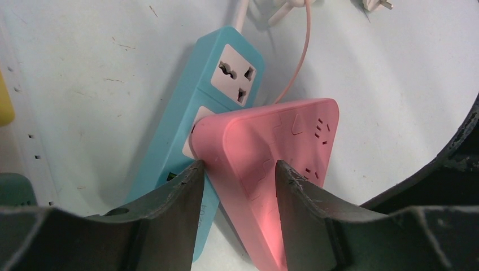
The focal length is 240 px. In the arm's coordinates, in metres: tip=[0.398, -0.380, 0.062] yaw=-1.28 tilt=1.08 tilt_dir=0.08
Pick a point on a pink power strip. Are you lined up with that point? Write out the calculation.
Pink power strip: at (245, 138)
Spot straight below the gripper: (238, 166)
Gap right in the picture ≈ -0.002 m
Gap up in the picture ≈ 0.015 m
Picture right, in the arm's axes = (cos(yaw), sin(yaw)) = (cos(-1.28), sin(-1.28)) = (0.287, -0.958)
Picture up, in the arm's axes = (-sin(yaw), cos(yaw)) = (0.958, 0.287)
Move = gap right * picture right + gap up * picture up = -0.002 * (0.287, -0.958) + 0.015 * (0.958, 0.287) = (0.014, 0.006) m
Goal = tip + move = (0.398, -0.380) + (0.014, 0.006) = (0.412, -0.374) m
Distance to move = sqrt(0.014^2 + 0.006^2) = 0.015 m
Lined up (within 0.02 m)? 0.015 < 0.02, so yes
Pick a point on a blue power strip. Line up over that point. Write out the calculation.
Blue power strip: at (196, 95)
Spot straight below the gripper: (238, 166)
Gap right in the picture ≈ -0.027 m
Gap up in the picture ≈ 0.043 m
Picture right, in the arm's axes = (cos(yaw), sin(yaw)) = (cos(-1.28), sin(-1.28)) = (0.287, -0.958)
Picture up, in the arm's axes = (-sin(yaw), cos(yaw)) = (0.958, 0.287)
Move = gap right * picture right + gap up * picture up = -0.027 * (0.287, -0.958) + 0.043 * (0.958, 0.287) = (0.033, 0.038) m
Goal = tip + move = (0.398, -0.380) + (0.033, 0.038) = (0.431, -0.342) m
Distance to move = sqrt(0.033^2 + 0.038^2) = 0.050 m
Lined up before moving (within 0.02 m)? 0.050 >= 0.02, so no
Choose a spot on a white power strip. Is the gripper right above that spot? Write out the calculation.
White power strip: at (24, 161)
Spot straight below the gripper: (238, 166)
Gap right in the picture ≈ -0.117 m
Gap up in the picture ≈ 0.004 m
Picture right, in the arm's axes = (cos(yaw), sin(yaw)) = (cos(-1.28), sin(-1.28)) = (0.287, -0.958)
Picture up, in the arm's axes = (-sin(yaw), cos(yaw)) = (0.958, 0.287)
Move = gap right * picture right + gap up * picture up = -0.117 * (0.287, -0.958) + 0.004 * (0.958, 0.287) = (-0.030, 0.113) m
Goal = tip + move = (0.398, -0.380) + (-0.030, 0.113) = (0.368, -0.267) m
Distance to move = sqrt((-0.030)^2 + 0.113^2) = 0.117 m
Lined up (within 0.02 m)? 0.117 >= 0.02, so no
